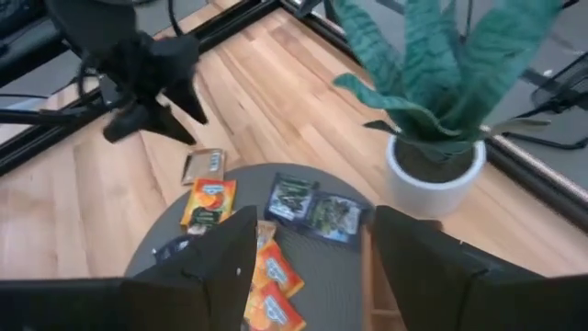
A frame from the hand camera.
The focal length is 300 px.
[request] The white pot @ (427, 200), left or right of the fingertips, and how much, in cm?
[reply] 13.3 centimetres right.
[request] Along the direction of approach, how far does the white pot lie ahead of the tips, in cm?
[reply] 18.5 centimetres.
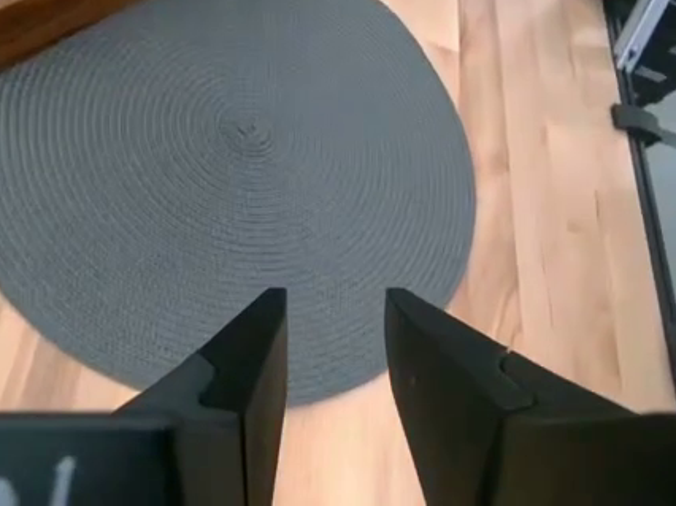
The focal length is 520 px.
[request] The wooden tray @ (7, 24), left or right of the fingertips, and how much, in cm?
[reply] 17.5 centimetres left.
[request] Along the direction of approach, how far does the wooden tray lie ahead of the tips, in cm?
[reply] 21.8 centimetres.
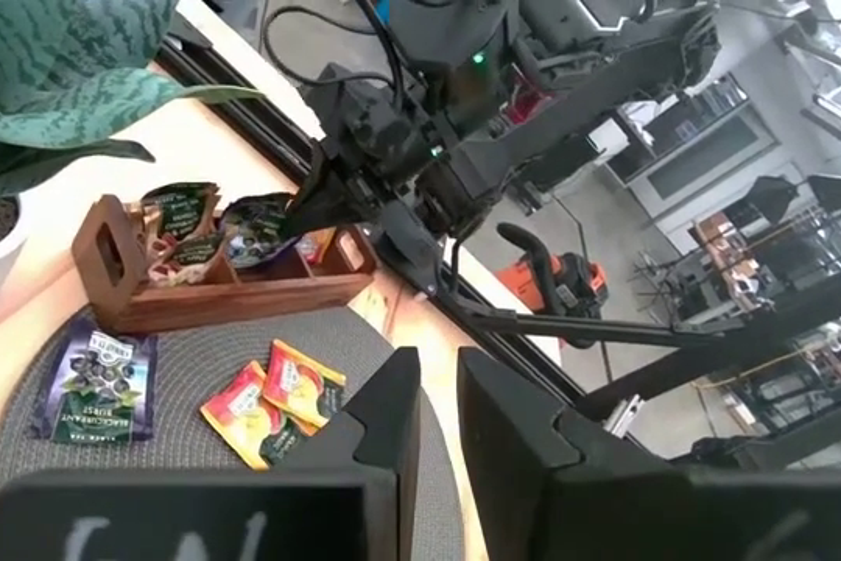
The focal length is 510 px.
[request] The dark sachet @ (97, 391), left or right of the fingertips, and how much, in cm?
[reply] 19.2 centimetres left.
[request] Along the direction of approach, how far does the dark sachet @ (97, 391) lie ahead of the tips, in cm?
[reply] 16.8 centimetres.
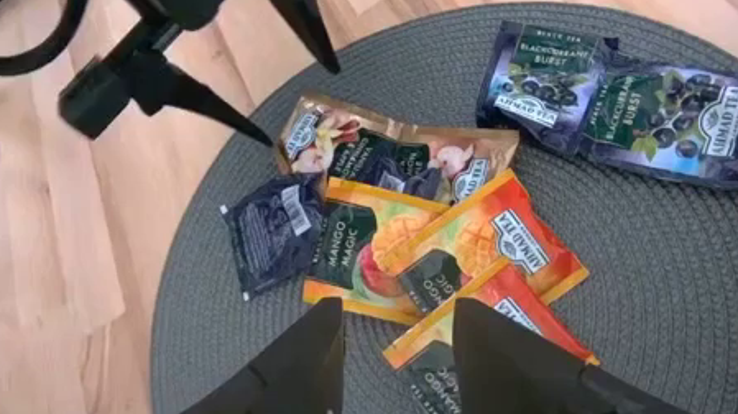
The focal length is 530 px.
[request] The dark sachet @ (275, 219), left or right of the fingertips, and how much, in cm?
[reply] 5.7 centimetres left.
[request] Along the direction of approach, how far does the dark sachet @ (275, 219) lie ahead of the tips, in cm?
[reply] 20.7 centimetres.
